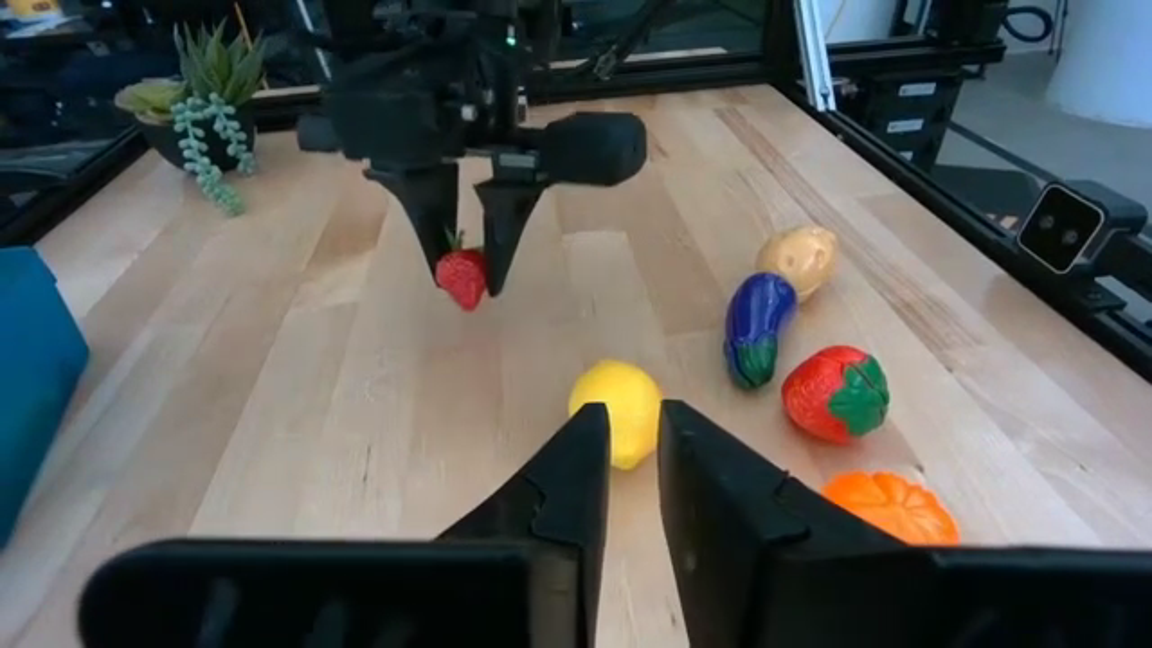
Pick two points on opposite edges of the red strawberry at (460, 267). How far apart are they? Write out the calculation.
Real size ≈ 3.2 cm
Edge pixels: (444, 253), (485, 291)
Apparent size = √((485 - 444)² + (291 - 253)²) = 56 px
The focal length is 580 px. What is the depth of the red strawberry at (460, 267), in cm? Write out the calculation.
Distance = focal length · real size / apparent size = 580 · 3.2 / 56 = 33.1 cm
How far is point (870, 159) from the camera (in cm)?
52.0
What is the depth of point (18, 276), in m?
0.307
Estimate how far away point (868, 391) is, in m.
0.250
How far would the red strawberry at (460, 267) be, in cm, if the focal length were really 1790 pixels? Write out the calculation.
Distance = focal length · real size / apparent size = 1790 · 3.2 / 56 = 102.3 cm
